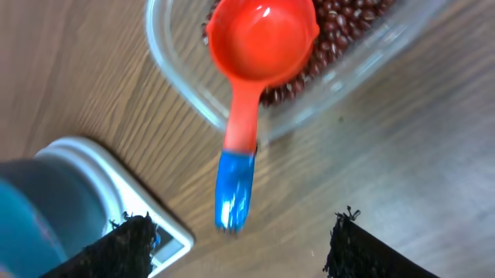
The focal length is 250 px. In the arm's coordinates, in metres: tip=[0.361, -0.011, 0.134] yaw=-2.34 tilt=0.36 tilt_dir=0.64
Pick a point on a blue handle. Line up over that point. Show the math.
Blue handle: pixel (236, 167)
Spot straight below the gripper: (302, 123)
Offset right in the picture ≈ -0.026 m
Offset up in the picture ≈ -0.004 m
Picture right, in the arm's axes = (cos(yaw), sin(yaw)) = (cos(-2.34), sin(-2.34)) = (-0.696, -0.718)
Picture up, in the arm's axes = (-sin(yaw), cos(yaw)) = (0.718, -0.696)
Move = offset right × picture right + offset up × picture up = -0.026 × (-0.696, -0.718) + (-0.004) × (0.718, -0.696) = (0.015, 0.021) m
Target = tip + move = (0.361, -0.011) + (0.015, 0.021) = (0.376, 0.010) m
Length of the move = √(0.015² + 0.021²) = 0.026 m
Lined up to begin with (within 0.02 m)? 0.026 ≥ 0.02, so no
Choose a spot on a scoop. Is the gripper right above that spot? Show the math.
Scoop: pixel (264, 31)
Spot straight below the gripper: (302, 123)
Offset right in the picture ≈ -0.025 m
Offset up in the picture ≈ 0.073 m
Picture right, in the arm's axes = (cos(yaw), sin(yaw)) = (cos(-2.34), sin(-2.34)) = (-0.696, -0.718)
Picture up, in the arm's axes = (-sin(yaw), cos(yaw)) = (0.718, -0.696)
Move = offset right × picture right + offset up × picture up = -0.025 × (-0.696, -0.718) + 0.073 × (0.718, -0.696) = (0.070, -0.033) m
Target = tip + move = (0.361, -0.011) + (0.070, -0.033) = (0.431, -0.044) m
Length of the move = √(0.070² + (-0.033)²) = 0.077 m
Lined up (within 0.02 m)? 0.077 ≥ 0.02, so no
